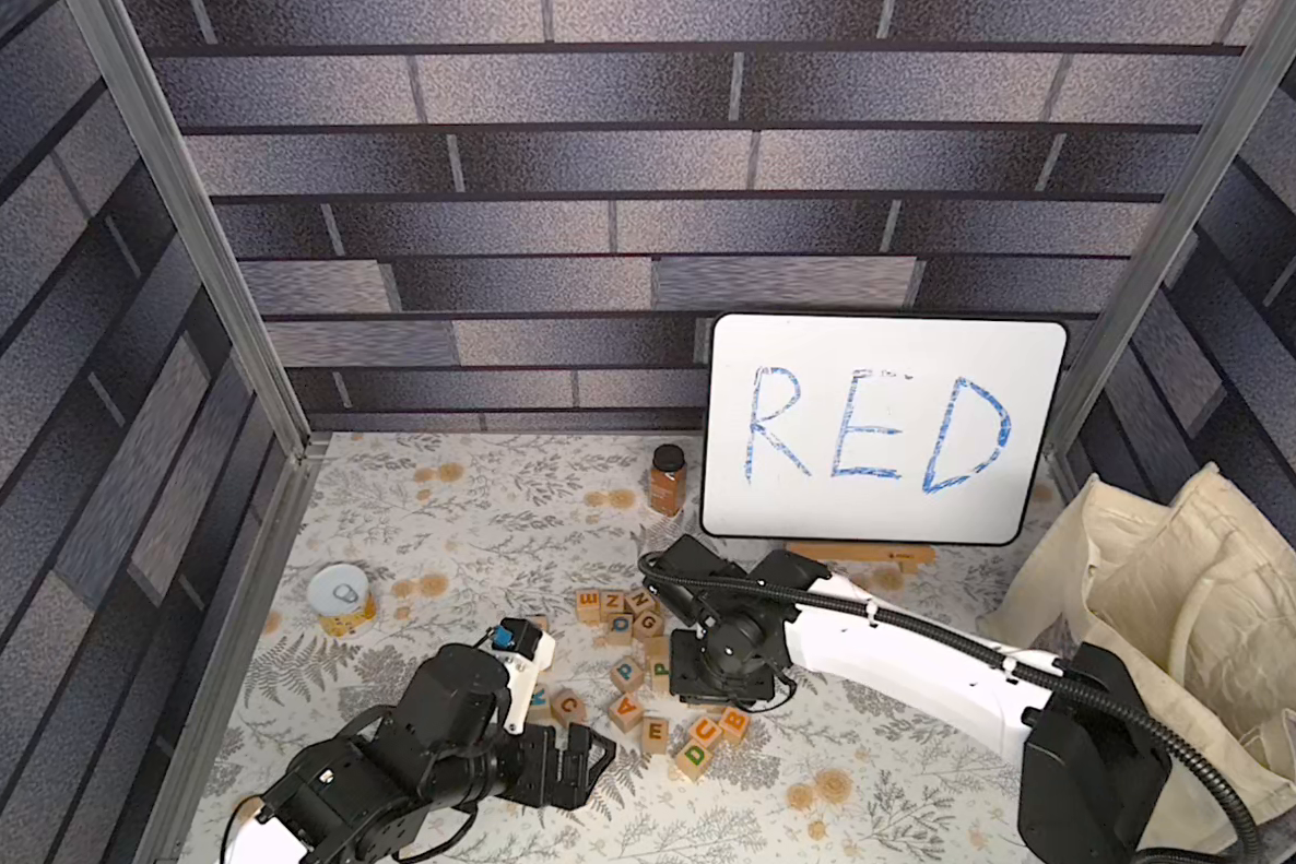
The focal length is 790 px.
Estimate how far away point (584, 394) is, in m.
1.22
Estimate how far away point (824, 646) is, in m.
0.57
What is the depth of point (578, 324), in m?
1.12
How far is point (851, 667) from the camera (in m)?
0.57
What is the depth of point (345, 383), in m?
1.20
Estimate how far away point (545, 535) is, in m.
1.12
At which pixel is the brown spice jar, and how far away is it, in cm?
(668, 475), 108.1 cm
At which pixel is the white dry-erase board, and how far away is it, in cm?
(817, 427), 98.0 cm
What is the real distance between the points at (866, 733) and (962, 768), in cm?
11.0
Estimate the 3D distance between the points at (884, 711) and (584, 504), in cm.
49.3
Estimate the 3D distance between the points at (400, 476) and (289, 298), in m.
0.29
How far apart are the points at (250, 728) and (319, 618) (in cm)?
14.5
